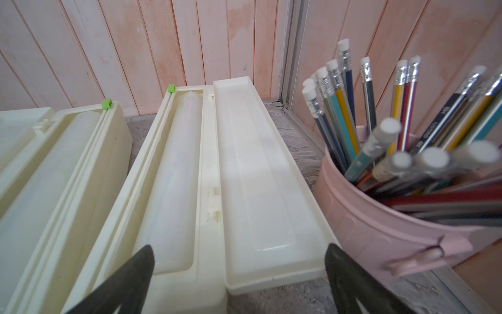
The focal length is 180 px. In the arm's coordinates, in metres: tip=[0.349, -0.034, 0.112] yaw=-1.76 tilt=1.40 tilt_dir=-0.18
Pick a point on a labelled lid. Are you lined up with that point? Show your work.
Labelled lid: pixel (279, 236)
Spot straight below the gripper: (243, 276)
Offset right in the image: about 0.025 m
Offset up in the image: about 0.022 m
Image right, in the arm's axes = (cos(yaw), sin(yaw)) = (cos(-1.76), sin(-1.76)) = (-0.188, -0.982)
Image up, in the arm's axes = (-sin(yaw), cos(yaw)) = (0.982, -0.188)
Move = offset right * image right + offset up * image up = 0.025 * (-0.188, -0.982) + 0.022 * (0.982, -0.188) = (0.017, -0.029) m
Target = tip + move = (0.349, -0.034) + (0.017, -0.029) = (0.366, -0.063) m
Distance to move = sqrt(0.017^2 + (-0.029)^2) = 0.034 m
Lined up (within 0.02 m)? 0.034 >= 0.02, so no
